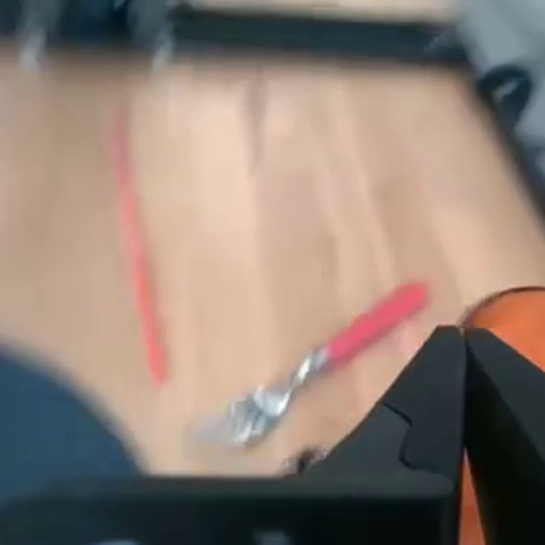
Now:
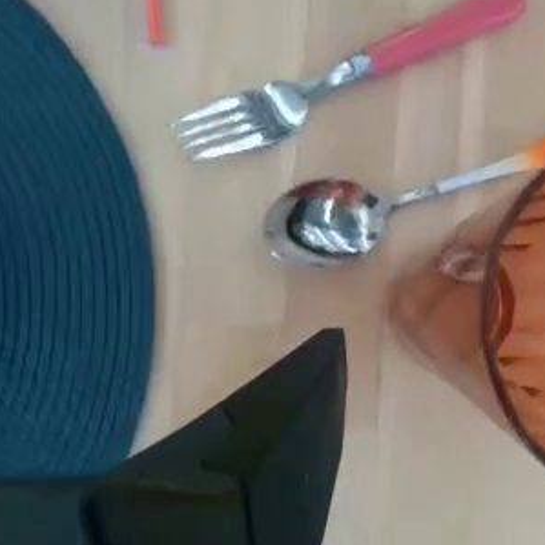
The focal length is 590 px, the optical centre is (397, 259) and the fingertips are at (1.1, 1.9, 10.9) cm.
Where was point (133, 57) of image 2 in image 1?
[146, 397]
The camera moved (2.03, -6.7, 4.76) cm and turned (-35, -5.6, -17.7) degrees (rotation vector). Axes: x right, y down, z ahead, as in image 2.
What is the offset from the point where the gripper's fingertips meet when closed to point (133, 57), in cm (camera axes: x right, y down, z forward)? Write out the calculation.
Same point in image 1: (146, 397)
Lens distortion: small
With the camera's turn undone = (146, 397) rotated by (35, 5.6, 17.7) degrees = (221, -52)
Disparity in y = -52 - 57 = -109 px
Pixels from centre = -52 - 259 = -311 px
Depth = (focal length * move down - pixels from centre * move ahead) / disparity = (590 * (-6.7) - (-311) * 4.76) / (-109) = (-3953 - (-1480.36)) / (-109) = -2472.64 / (-109) = 22.7 cm
Right of the camera = (x - centre x) * depth / focal length = (133 - 397) * 22.7 / 590 = -10.2 cm
Down from the camera = (y - centre y) * depth / focal length = (57 - 259) * 22.7 / 590 = -7.8 cm
Offset = (right, down, depth) - fingertips = (-10.2, -7.8, 22.7) - (1.1, 1.9, 10.9) = (-11.3, -9.7, 11.8) cm
Between the fingers? no
